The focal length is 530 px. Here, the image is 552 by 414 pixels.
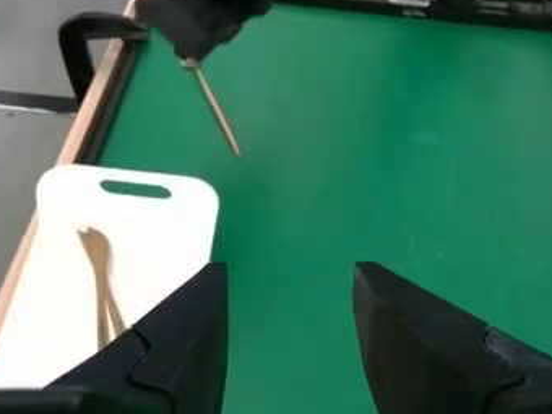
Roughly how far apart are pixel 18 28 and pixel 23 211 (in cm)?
84.2

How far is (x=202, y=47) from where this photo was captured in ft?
1.07

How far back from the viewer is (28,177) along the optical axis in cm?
151.5

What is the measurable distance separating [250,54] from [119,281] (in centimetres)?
31.6

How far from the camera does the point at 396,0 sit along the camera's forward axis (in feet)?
2.14

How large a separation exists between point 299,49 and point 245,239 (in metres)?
0.26

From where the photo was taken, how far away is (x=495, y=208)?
0.51 metres

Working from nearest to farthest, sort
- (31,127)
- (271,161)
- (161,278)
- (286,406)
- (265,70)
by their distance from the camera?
(286,406), (161,278), (271,161), (265,70), (31,127)

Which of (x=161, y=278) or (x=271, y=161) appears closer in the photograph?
(x=161, y=278)

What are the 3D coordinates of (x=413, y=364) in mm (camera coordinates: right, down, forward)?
(20, 23, 80)

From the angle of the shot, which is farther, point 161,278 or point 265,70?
point 265,70

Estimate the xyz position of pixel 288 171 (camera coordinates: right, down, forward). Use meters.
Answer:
(0.011, -0.035, 0.517)

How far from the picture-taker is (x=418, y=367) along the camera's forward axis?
7.8 centimetres

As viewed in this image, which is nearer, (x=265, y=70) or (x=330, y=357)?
(x=330, y=357)

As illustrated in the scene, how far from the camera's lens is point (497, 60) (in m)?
0.63

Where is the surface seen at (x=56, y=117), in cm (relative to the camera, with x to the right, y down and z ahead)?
(-71.3, -28.9, 165.4)

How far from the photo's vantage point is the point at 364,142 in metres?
0.55

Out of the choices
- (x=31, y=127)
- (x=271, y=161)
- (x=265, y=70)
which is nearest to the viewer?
(x=271, y=161)

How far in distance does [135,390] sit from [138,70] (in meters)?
0.57

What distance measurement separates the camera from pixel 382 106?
22.63 inches

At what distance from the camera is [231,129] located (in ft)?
1.77

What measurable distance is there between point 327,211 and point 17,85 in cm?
159.5

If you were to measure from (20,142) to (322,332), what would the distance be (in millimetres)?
1460
